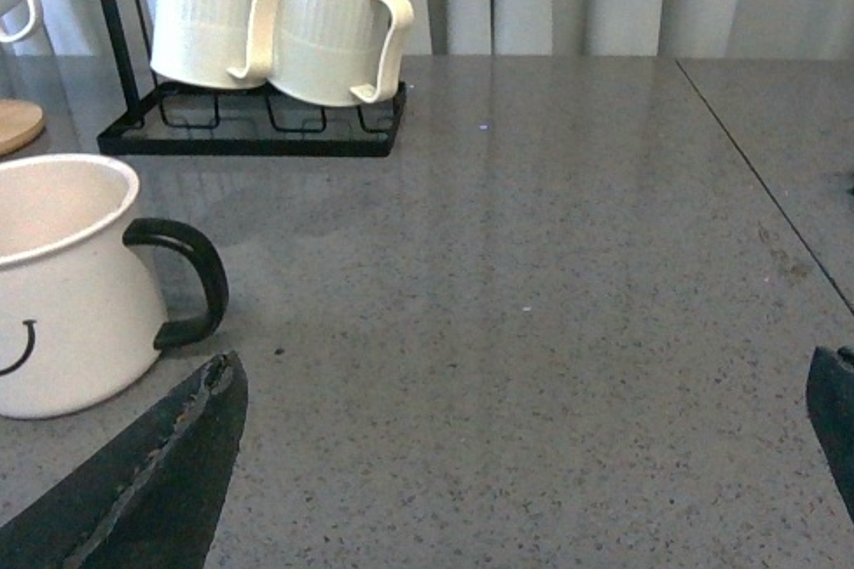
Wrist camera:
**Question:** With 60 millimetres more along my pointing direction, would I still be short of the cup near [21, 283]? (yes/no)
**Answer:** yes

**Question:** lateral offset of the cup near [21, 283] from the gripper fingers? Roughly is fine. Spell it out.
**Answer:** left: one hundred sixty-one millimetres

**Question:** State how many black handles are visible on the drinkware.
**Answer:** one black handle

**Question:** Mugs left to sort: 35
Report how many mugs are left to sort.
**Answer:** 35 mugs

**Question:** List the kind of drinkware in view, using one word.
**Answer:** mugs

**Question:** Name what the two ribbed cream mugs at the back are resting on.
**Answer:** a black wire rack

